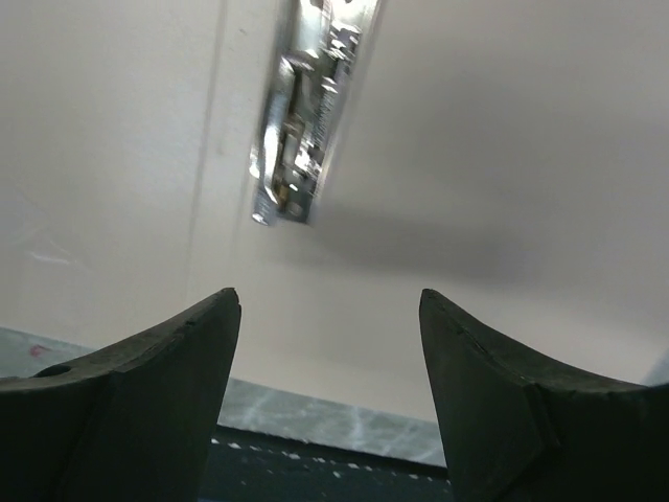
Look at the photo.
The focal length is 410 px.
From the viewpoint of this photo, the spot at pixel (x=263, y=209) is 19.2 cm away.
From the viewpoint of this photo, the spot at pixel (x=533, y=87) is 16.7 cm away.
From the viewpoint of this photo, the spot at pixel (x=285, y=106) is 17.2 cm away.
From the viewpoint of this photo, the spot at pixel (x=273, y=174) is 18.4 cm away.
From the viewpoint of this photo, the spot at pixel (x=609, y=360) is 22.6 cm away.
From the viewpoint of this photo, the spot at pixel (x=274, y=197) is 18.9 cm away.
